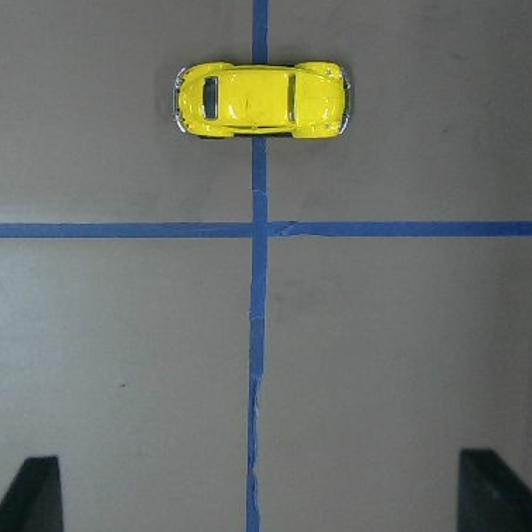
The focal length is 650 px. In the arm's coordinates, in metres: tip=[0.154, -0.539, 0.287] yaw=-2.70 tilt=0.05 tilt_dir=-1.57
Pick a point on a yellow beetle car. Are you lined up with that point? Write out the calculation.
Yellow beetle car: pixel (221, 97)
Spot straight below the gripper: (217, 285)
Offset right in the image: about 0.004 m
Offset up in the image: about 0.123 m
Image right, in the arm's axes = (cos(yaw), sin(yaw)) = (cos(-2.70), sin(-2.70)) = (-0.904, -0.427)
Image up, in the arm's axes = (-sin(yaw), cos(yaw)) = (0.427, -0.904)
Move = offset right * image right + offset up * image up = 0.004 * (-0.904, -0.427) + 0.123 * (0.427, -0.904) = (0.049, -0.113) m
New position = tip + move = (0.154, -0.539) + (0.049, -0.113) = (0.203, -0.652) m
Length of the move = sqrt(0.049^2 + (-0.113)^2) = 0.123 m
Lined up (within 0.02 m)? 0.123 >= 0.02, so no
